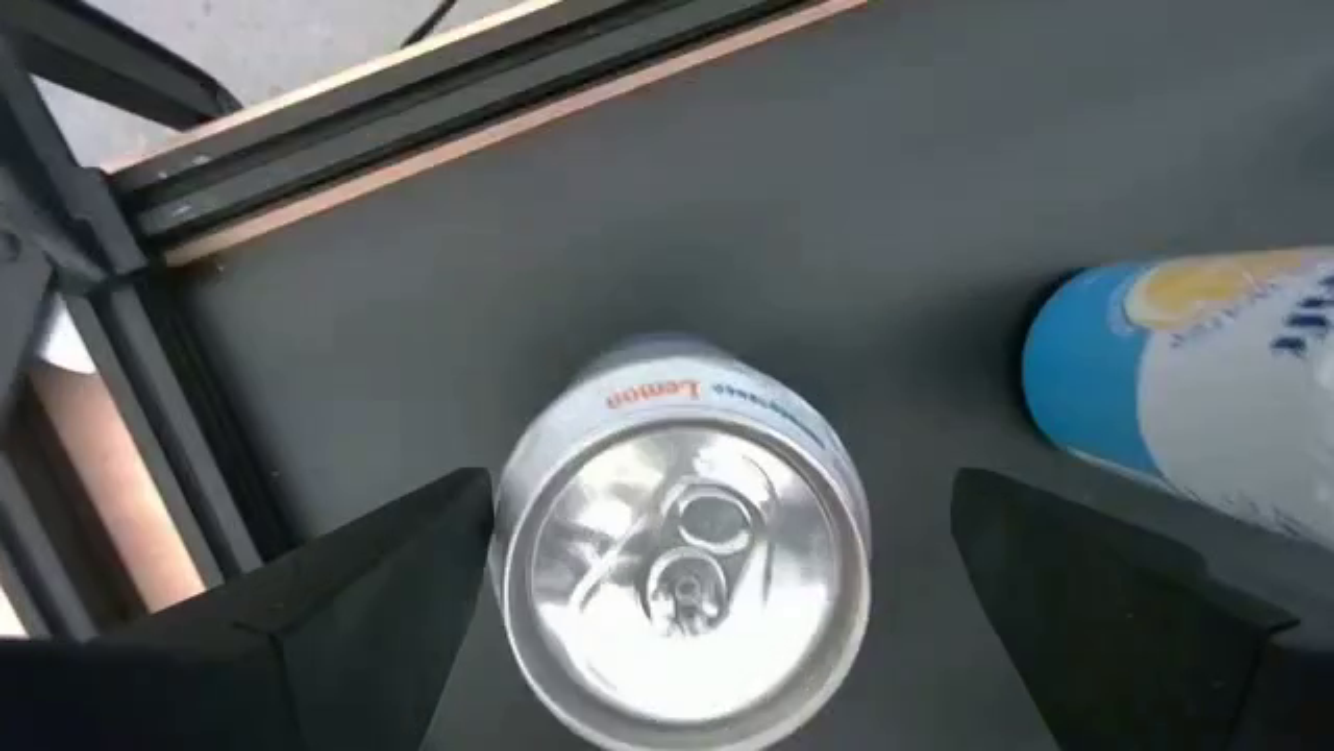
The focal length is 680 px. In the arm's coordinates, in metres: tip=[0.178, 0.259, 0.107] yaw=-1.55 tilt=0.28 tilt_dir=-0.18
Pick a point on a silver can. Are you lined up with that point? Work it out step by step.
Silver can: at (682, 551)
Spot straight below the gripper: (734, 499)
Offset right in the image ≈ -0.009 m
Offset up in the image ≈ -0.006 m
Image right, in the arm's axes = (cos(yaw), sin(yaw)) = (cos(-1.55), sin(-1.55)) = (0.021, -1.000)
Image up, in the arm's axes = (-sin(yaw), cos(yaw)) = (1.000, 0.021)
Move = offset right × image right + offset up × image up = -0.009 × (0.021, -1.000) + (-0.006) × (1.000, 0.021) = (-0.006, 0.009) m
Target = tip + move = (0.178, 0.259) + (-0.006, 0.009) = (0.172, 0.268) m
Length of the move = √((-0.006)² + 0.009²) = 0.011 m
Lined up (within 0.02 m)? 0.011 < 0.02, so yes
